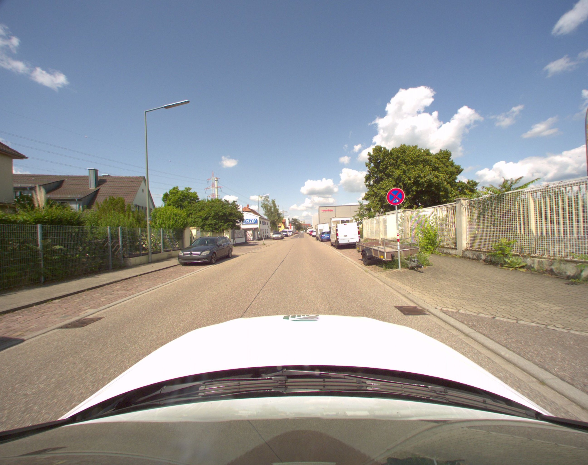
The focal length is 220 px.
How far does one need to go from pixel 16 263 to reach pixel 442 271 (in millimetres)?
13438

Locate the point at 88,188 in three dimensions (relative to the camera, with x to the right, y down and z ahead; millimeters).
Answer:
(-26041, -5281, 27313)

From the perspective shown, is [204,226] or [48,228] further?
[204,226]

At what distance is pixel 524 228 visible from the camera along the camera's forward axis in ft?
21.1

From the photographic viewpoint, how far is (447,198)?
2591 cm

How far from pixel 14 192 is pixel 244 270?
60.3 ft

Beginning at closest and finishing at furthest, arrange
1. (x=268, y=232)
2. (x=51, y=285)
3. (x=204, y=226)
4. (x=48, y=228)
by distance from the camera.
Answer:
1. (x=51, y=285)
2. (x=48, y=228)
3. (x=204, y=226)
4. (x=268, y=232)

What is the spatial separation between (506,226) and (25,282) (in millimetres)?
15426

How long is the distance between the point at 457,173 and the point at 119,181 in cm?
4580

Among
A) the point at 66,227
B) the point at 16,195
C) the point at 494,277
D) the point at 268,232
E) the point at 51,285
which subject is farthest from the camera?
the point at 268,232

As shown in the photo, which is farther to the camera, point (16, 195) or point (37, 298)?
point (16, 195)

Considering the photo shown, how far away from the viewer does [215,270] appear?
9537mm

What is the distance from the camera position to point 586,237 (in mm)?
5569

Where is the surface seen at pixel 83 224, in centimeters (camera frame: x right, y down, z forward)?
(-889, -26, 912)

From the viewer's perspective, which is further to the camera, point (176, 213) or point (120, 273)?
point (176, 213)

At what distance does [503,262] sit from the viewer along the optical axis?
22.6 feet

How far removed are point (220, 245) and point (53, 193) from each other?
27.1 m

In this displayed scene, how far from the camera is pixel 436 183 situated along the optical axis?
24218 mm

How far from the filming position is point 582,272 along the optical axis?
16.4 ft

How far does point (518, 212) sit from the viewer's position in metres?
6.77

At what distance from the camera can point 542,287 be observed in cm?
472

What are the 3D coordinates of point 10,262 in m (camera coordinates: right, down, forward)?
(-8.85, 0.94, 6.77)

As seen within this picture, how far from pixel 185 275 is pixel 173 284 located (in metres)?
1.41
